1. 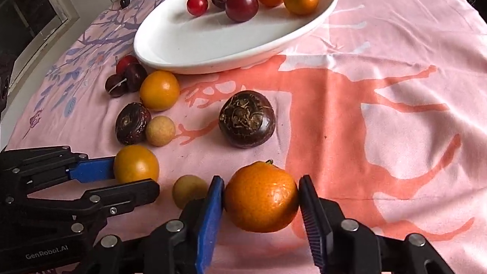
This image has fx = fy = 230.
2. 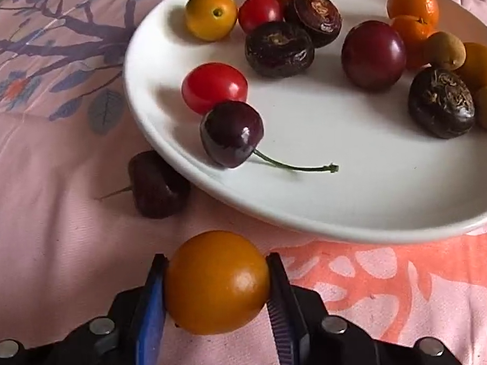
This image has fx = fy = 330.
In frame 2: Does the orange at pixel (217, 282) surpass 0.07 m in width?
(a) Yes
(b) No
b
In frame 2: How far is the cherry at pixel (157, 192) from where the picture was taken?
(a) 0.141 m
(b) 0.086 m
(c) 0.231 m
a
